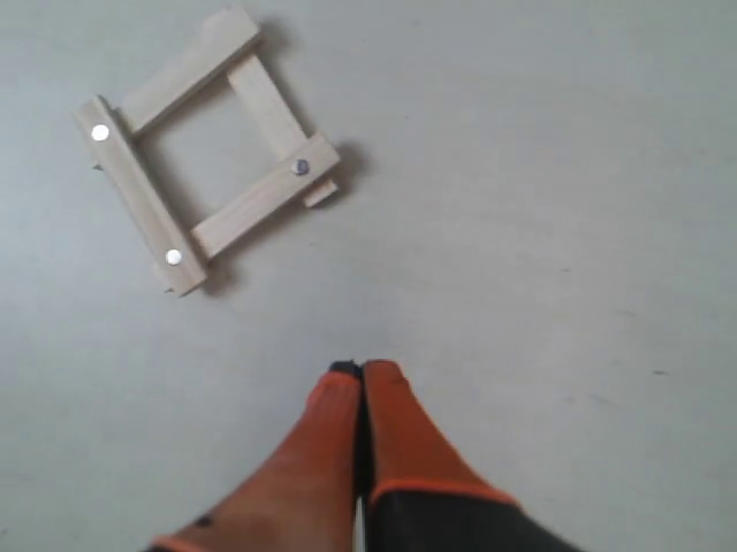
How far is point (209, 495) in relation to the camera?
0.288 metres

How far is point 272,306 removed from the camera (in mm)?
288

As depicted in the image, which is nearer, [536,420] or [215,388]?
[536,420]

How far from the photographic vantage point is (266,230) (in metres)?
0.290

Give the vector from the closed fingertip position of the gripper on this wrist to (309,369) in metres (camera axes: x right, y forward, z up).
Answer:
(-0.028, 0.164, -0.026)

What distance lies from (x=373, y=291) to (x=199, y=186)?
0.347ft

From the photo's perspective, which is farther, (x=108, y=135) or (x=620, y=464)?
(x=108, y=135)

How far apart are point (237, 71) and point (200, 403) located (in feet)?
0.555

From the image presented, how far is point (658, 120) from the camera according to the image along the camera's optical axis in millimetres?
266

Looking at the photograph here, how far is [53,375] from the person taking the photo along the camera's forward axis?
30.2 centimetres

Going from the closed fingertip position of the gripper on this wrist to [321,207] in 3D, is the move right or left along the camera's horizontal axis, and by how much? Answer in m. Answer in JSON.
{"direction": "left", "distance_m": 0.022}

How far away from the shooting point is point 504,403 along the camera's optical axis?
27.1 cm

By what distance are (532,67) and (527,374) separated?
5.79 inches

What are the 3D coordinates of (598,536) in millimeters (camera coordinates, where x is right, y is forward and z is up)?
(106, 263, -130)

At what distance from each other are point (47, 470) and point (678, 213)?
0.339 m

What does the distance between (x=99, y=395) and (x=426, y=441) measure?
0.263m

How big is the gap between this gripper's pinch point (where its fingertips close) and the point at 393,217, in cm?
16.9

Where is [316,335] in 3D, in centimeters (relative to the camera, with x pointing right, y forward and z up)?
(-2.5, 28.4, -4.1)

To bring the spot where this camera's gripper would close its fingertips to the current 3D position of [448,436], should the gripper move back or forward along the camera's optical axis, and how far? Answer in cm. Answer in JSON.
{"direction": "forward", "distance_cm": 15.3}

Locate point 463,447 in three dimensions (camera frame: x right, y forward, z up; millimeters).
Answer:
(46, 272, -93)

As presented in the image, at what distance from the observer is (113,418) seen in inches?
11.66

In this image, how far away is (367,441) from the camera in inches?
3.89

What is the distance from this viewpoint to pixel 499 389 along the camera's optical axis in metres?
0.271

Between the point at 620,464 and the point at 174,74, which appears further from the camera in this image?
the point at 174,74

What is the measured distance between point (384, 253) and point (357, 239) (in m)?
0.015
